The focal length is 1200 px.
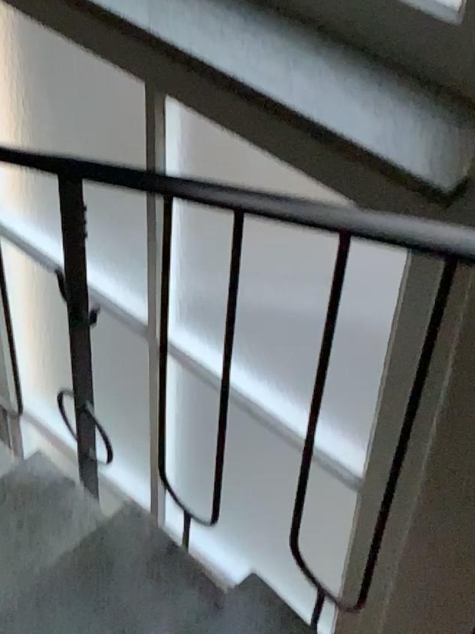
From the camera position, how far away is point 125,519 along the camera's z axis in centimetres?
249

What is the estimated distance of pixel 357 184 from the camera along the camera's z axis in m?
1.88

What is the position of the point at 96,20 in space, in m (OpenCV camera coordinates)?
(-0.24, -0.51, 2.03)

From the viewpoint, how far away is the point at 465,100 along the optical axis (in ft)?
6.09

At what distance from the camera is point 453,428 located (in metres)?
1.98

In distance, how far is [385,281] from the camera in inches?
89.9

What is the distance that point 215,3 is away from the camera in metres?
2.04

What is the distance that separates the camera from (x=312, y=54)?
1953mm

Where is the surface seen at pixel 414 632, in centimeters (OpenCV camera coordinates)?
(32, 58, 238)

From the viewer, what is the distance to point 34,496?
2.65 m

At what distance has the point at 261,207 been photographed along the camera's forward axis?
1.57 metres
